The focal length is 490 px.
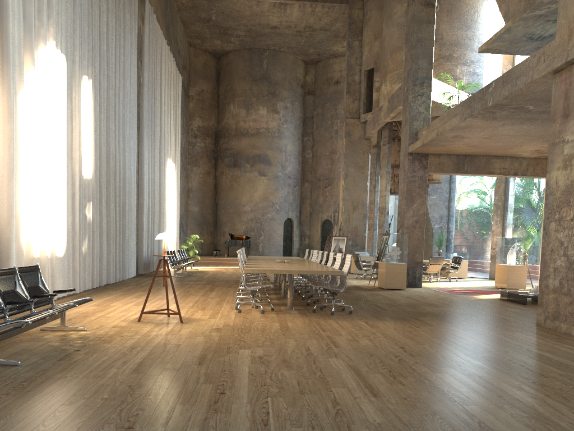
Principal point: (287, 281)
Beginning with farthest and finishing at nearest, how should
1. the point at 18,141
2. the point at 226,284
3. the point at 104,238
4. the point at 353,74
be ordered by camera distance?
1. the point at 353,74
2. the point at 226,284
3. the point at 104,238
4. the point at 18,141

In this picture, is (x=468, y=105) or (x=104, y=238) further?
(x=104, y=238)

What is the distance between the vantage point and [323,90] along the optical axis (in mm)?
27976

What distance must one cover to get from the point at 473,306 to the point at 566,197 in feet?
11.5

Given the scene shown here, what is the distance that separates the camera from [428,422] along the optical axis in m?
3.34

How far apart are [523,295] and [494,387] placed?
7350mm

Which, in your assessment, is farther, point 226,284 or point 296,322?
point 226,284

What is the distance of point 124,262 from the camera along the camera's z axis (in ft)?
43.4

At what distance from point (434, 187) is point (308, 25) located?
1014 centimetres

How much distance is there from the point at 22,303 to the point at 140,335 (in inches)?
57.2

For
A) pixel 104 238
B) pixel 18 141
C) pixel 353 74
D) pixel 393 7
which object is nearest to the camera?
pixel 18 141

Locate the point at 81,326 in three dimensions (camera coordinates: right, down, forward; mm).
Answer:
(-2730, 593, 6546)

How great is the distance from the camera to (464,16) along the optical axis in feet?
54.3

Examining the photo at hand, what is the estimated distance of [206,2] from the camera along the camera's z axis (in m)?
21.5

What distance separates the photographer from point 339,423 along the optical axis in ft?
10.8

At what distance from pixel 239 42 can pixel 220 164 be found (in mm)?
6376

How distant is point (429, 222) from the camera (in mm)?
20997

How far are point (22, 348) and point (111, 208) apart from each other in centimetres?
751

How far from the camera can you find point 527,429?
3276 mm

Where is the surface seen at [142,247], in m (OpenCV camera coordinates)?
(-4.59, -1.11, 15.65)

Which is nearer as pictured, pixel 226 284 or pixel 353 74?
pixel 226 284

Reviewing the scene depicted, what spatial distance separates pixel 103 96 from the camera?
11.2m

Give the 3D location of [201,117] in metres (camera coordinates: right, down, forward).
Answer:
(-4.72, -9.08, 27.20)
